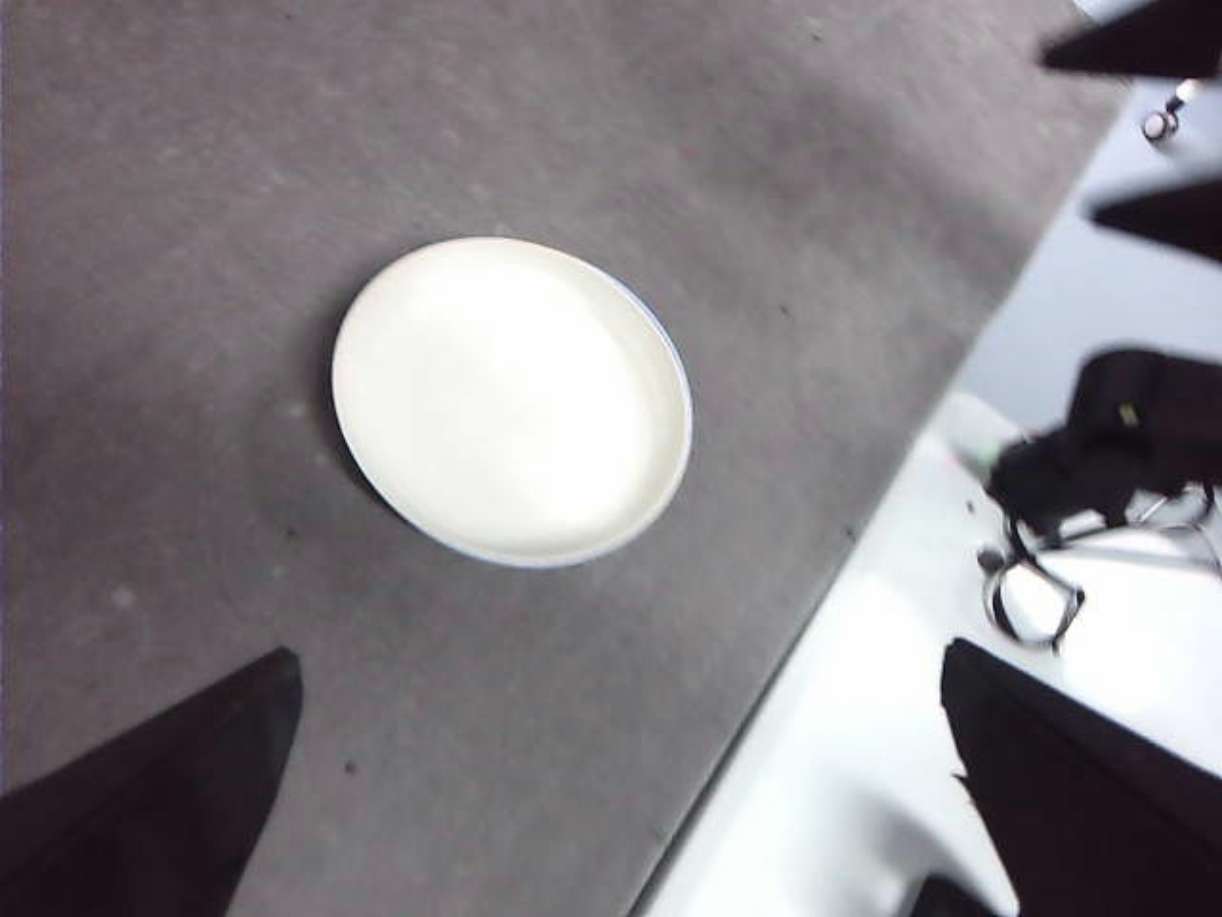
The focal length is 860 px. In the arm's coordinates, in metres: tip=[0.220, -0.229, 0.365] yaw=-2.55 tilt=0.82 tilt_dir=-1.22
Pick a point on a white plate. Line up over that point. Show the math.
White plate: pixel (510, 402)
Where the gripper would land: (454, 803)
Gap right in the image ≈ 0.014 m
Gap up in the image ≈ 0.217 m
Image right, in the arm's axes = (cos(yaw), sin(yaw)) = (cos(-2.55), sin(-2.55)) = (-0.830, -0.558)
Image up, in the arm's axes = (-sin(yaw), cos(yaw)) = (0.558, -0.830)
Move = gap right × image right + gap up × image up = 0.014 × (-0.830, -0.558) + 0.217 × (0.558, -0.830) = (0.109, -0.188) m
New position = tip + move = (0.220, -0.229) + (0.109, -0.188) = (0.329, -0.417) m
Length of the move = √(0.109² + (-0.188)²) = 0.217 m
Lined up before the move (within 0.02 m)? 0.217 ≥ 0.02, so no
